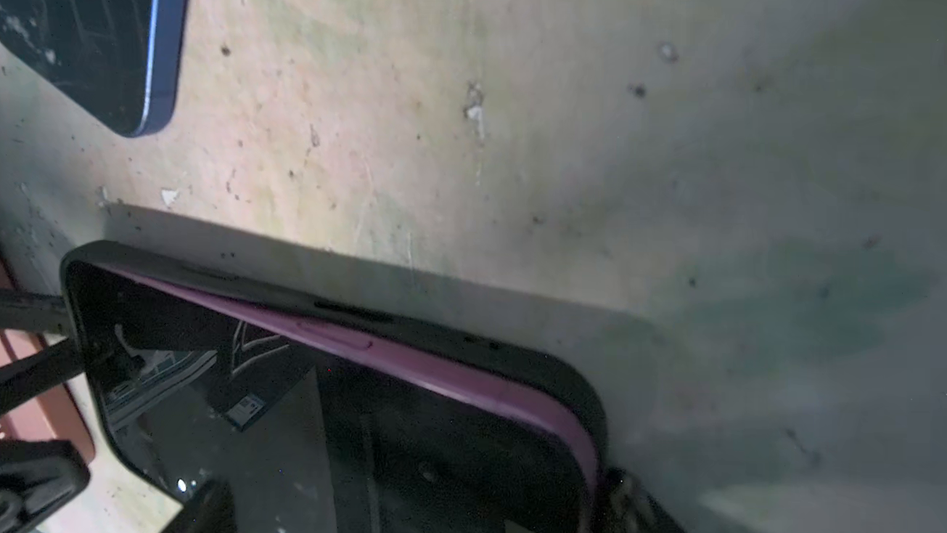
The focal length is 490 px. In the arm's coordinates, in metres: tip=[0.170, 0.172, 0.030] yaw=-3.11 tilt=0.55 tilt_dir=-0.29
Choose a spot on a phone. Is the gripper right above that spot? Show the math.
Phone: at (403, 446)
Spot straight below the gripper: (412, 485)
Offset right in the image ≈ -0.002 m
Offset up in the image ≈ 0.008 m
Image right, in the arm's axes = (cos(yaw), sin(yaw)) = (cos(-3.11), sin(-3.11)) = (-1.000, -0.032)
Image up, in the arm's axes = (-sin(yaw), cos(yaw)) = (0.032, -1.000)
Move = offset right * image right + offset up * image up = -0.002 * (-1.000, -0.032) + 0.008 * (0.032, -1.000) = (0.002, -0.008) m
Target = tip + move = (0.170, 0.172) + (0.002, -0.008) = (0.172, 0.164) m
Distance to move = sqrt(0.002^2 + (-0.008)^2) = 0.008 m
Lined up (within 0.02 m)? 0.008 < 0.02, so yes
